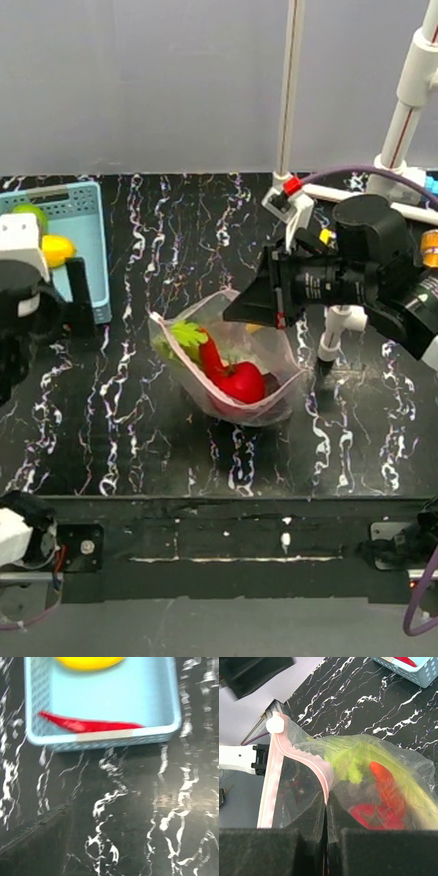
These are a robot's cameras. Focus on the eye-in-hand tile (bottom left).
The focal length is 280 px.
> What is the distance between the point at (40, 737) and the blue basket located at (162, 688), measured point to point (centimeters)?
20.9 cm
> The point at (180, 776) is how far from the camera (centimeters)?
43.4 cm
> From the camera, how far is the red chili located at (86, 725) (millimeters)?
444 mm
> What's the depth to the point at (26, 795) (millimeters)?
464 mm
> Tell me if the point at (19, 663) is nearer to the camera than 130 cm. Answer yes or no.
yes
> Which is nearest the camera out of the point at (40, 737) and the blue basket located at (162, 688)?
the point at (40, 737)
